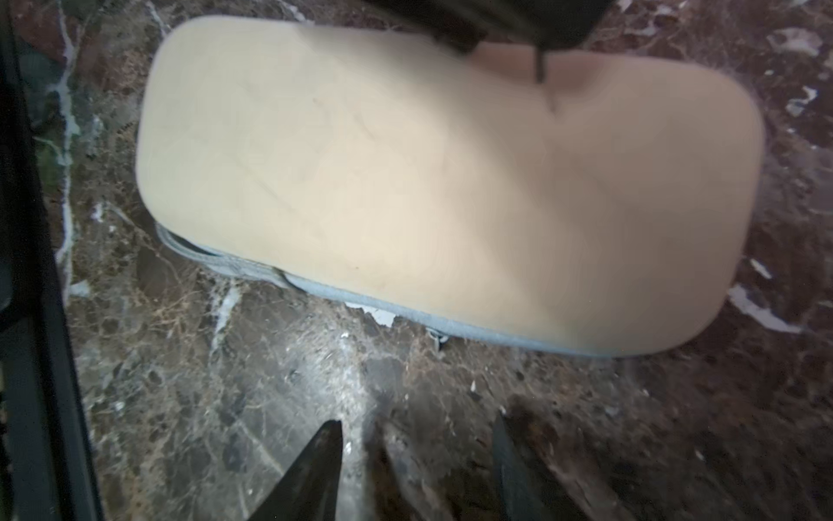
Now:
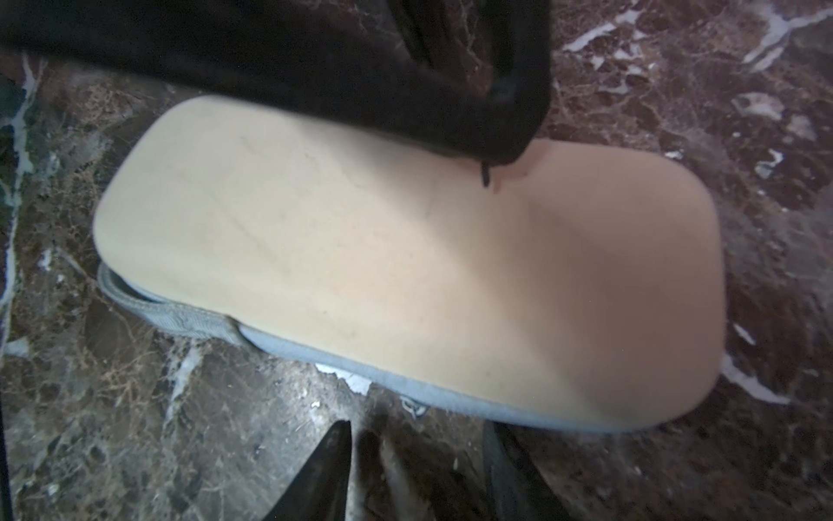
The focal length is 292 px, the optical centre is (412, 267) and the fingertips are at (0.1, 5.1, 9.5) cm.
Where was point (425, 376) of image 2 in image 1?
[446, 314]
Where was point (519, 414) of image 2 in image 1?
[529, 343]
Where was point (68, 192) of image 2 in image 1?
[113, 151]
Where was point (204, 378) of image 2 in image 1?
[244, 314]
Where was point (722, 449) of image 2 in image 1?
[729, 373]
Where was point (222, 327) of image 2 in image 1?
[271, 275]
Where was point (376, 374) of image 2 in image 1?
[405, 311]
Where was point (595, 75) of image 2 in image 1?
[621, 18]
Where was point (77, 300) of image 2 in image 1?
[128, 247]
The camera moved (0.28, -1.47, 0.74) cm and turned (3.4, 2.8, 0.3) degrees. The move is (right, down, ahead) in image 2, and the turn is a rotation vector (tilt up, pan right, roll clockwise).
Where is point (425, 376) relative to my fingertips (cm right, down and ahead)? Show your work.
Match in image 1: (446, 314)
Lens distortion: small, but non-square pixels can throw off triangulation
Estimated depth: about 7.9 cm
Right of the camera: about 0.3 cm
Down from the camera: about 2.7 cm
From the fingertips = (right, down, depth) - fingertips = (0.3, 2.7, 7.9) - (0.1, 5.1, 9.5) = (0.2, -2.4, -1.6) cm
Between the fingers? no
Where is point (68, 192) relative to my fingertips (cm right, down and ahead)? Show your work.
Match in image 1: (113, 151)
Lens distortion: small, but non-square pixels can throw off triangulation
Estimated depth: about 16.3 cm
Right of the camera: about -19.2 cm
Down from the camera: about -4.0 cm
From the fingertips = (right, down, depth) - fingertips = (-19.2, -4.0, 16.3) - (0.1, 5.1, 9.5) = (-19.3, -9.1, 6.8) cm
Between the fingers? no
